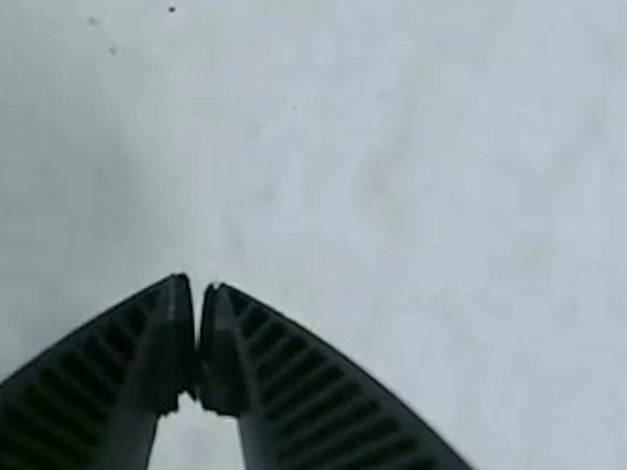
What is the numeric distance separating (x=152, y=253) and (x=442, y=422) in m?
0.060

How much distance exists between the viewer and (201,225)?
0.478 feet

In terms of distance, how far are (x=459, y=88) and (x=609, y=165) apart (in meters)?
0.031

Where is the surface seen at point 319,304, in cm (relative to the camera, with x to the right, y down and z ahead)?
(0.1, 1.2, 15.1)

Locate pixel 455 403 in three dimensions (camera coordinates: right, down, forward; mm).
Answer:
(25, 30, 157)

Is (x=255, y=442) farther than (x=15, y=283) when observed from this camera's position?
No

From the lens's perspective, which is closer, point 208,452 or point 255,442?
point 255,442

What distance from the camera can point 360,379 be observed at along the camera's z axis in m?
0.106

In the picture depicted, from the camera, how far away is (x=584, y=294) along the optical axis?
0.160 metres

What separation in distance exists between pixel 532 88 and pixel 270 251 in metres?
0.056

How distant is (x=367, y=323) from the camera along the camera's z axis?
0.153 m

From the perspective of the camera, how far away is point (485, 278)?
156mm

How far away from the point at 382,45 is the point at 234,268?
4.7 centimetres

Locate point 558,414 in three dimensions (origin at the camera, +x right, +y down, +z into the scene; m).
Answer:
(0.044, 0.032, 0.160)

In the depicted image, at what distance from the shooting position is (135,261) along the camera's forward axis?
5.67 inches

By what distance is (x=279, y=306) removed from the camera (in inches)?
5.86

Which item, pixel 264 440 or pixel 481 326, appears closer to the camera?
pixel 264 440

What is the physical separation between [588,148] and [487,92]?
21 mm

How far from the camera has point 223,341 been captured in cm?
11.7

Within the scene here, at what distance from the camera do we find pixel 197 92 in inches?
5.66

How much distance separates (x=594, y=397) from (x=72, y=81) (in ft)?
0.358
